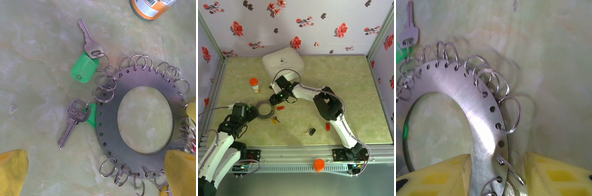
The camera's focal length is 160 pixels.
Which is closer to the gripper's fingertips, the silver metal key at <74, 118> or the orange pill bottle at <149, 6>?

The silver metal key.

